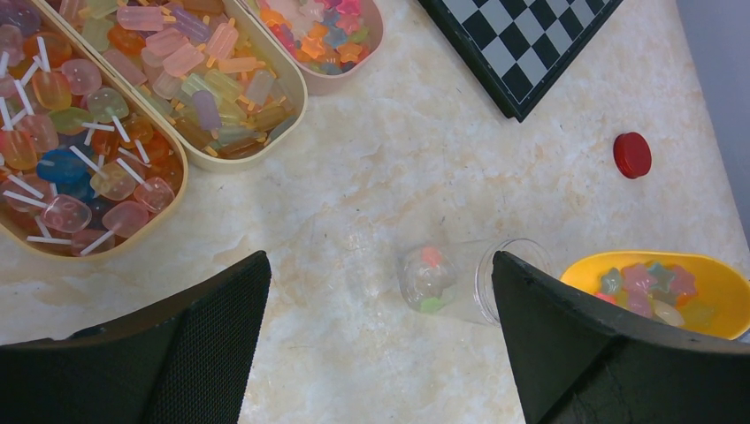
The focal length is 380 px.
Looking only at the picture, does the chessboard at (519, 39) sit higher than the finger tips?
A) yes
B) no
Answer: A
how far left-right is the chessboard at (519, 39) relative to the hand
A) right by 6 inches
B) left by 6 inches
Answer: A
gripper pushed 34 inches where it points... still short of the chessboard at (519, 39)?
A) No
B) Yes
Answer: A
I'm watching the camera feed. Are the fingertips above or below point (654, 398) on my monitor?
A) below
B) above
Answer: B
